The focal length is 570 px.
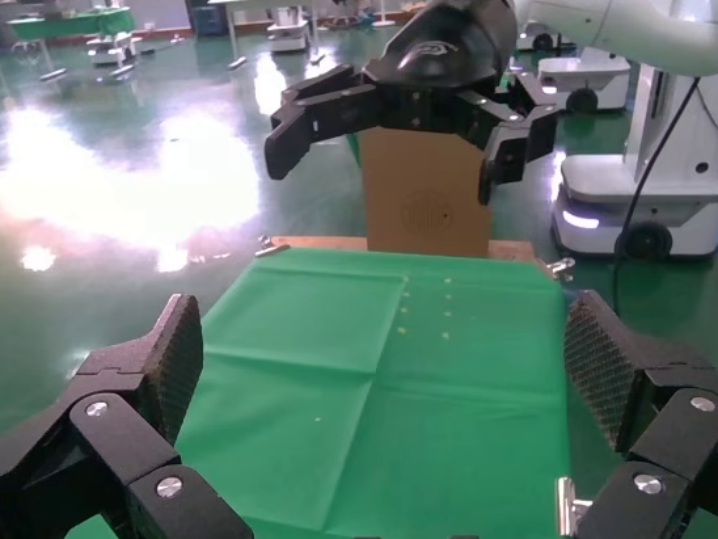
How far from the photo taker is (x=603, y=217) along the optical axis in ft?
7.942

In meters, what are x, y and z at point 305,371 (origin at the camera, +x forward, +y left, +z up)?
(0.856, 0.081, -0.154)

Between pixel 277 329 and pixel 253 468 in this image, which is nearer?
pixel 253 468

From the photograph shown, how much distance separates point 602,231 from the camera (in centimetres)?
241.5

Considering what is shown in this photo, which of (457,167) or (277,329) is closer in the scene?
(277,329)

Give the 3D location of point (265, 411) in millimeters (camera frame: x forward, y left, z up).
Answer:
(787, 131, -197)

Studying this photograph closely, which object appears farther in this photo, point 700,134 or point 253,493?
point 700,134

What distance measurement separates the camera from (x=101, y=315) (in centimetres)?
233.8

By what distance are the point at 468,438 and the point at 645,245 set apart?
1880mm

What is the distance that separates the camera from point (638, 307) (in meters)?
2.079

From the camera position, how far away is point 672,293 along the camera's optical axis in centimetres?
215.0

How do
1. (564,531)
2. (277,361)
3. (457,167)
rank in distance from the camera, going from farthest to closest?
(457,167) > (277,361) > (564,531)

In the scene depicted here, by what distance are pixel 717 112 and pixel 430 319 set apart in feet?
5.489

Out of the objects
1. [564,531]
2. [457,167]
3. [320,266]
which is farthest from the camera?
[457,167]

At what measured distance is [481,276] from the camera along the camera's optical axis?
109.8cm

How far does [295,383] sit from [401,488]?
230mm

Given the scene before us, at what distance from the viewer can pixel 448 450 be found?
0.734 meters

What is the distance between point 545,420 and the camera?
781 millimetres

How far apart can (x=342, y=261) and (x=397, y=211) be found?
807 millimetres

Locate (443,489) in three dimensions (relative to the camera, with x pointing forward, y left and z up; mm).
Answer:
(681, -101, -265)

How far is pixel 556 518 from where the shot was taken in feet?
2.126

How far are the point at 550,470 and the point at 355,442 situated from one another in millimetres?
247

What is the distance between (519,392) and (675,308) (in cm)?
154.7
